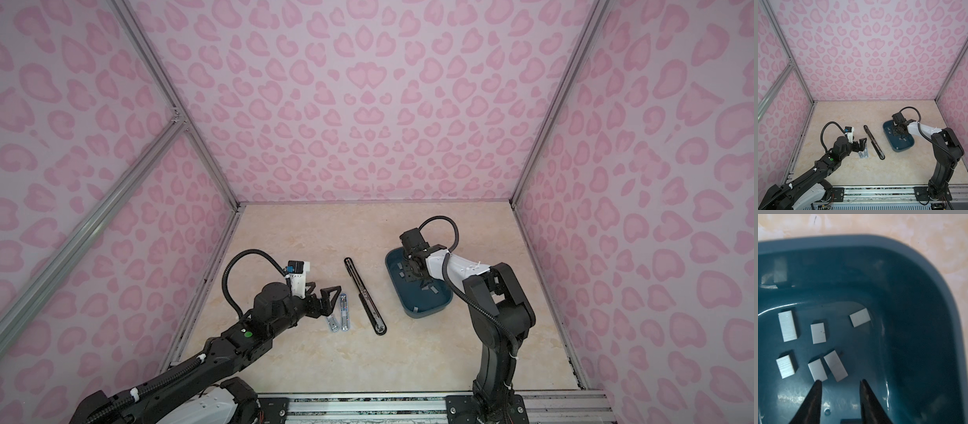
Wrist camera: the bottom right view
What's the depth to the dark teal tray seen at (x=800, y=244)? Reply in plain English.
Answer:
That's 1.9 inches.
What's the depth to point (x=872, y=380)? Reply in plain English.
Answer:
That's 4.9 inches.
What's the depth to the strip seen at (x=817, y=372)? Reply in plain English.
Answer:
That's 4.2 inches.
What's the depth to point (x=792, y=273)? Reply in plain English.
Answer:
That's 2.5 inches.
